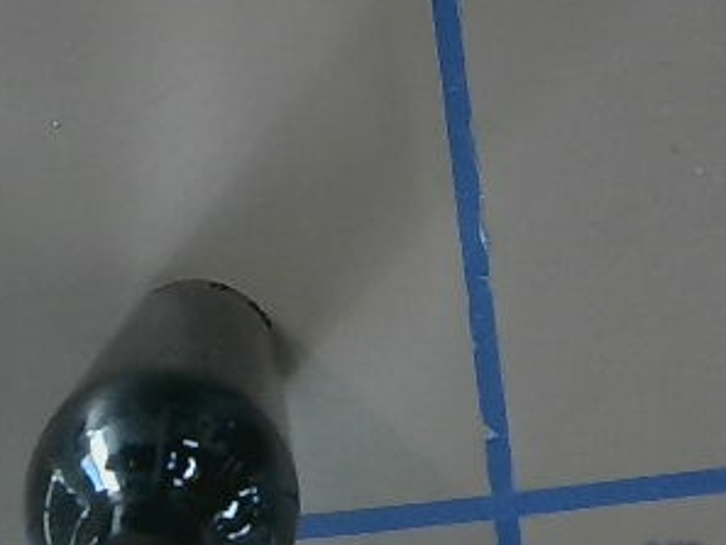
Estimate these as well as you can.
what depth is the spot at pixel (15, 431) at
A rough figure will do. Approximately 44 centimetres
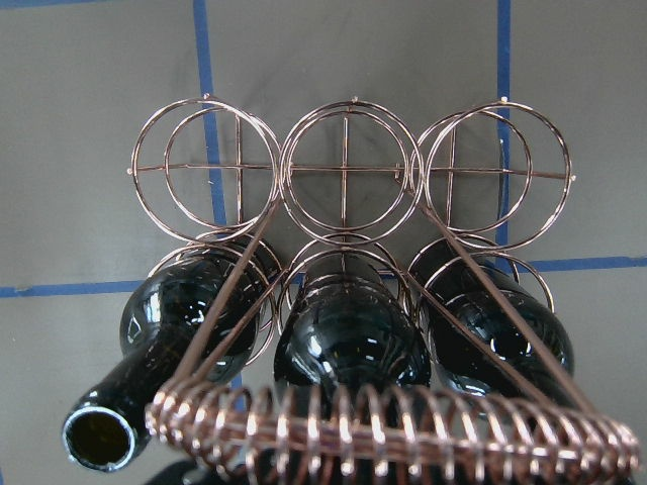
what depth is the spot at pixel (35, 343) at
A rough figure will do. Approximately 42 centimetres
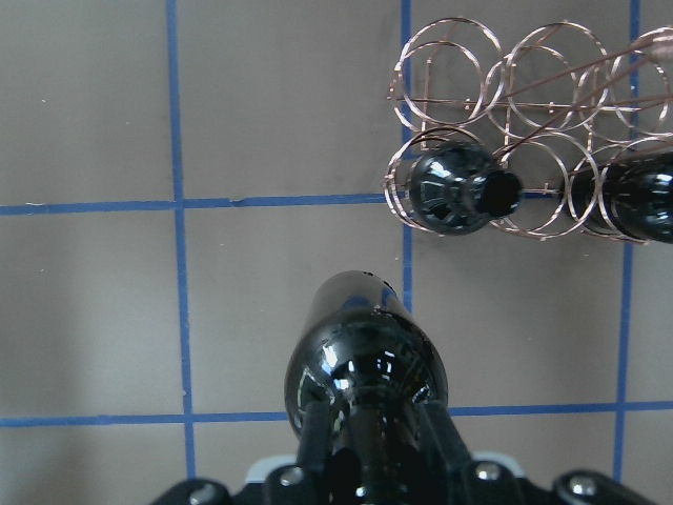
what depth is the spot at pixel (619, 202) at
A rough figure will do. Approximately 39 centimetres
